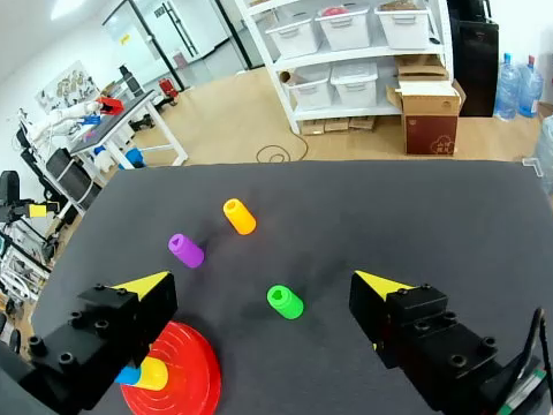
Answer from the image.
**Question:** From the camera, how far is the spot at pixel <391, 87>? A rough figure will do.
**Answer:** Roughly 1.3 metres.

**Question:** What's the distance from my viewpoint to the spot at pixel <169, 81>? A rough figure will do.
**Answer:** 3.4 metres.

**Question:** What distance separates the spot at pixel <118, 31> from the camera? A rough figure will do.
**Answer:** Its depth is about 2.9 metres.

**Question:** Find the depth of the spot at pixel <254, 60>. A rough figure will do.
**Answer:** It's about 3.3 metres away.

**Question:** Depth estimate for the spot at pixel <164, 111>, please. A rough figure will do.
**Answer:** 3.5 metres.

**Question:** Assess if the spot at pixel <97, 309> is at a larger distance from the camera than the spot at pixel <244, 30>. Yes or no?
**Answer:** No.

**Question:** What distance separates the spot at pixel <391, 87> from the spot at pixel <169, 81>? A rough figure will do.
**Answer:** About 3.6 metres, straight-line.

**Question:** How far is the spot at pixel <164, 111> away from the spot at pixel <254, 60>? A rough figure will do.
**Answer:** Approximately 1.7 metres.

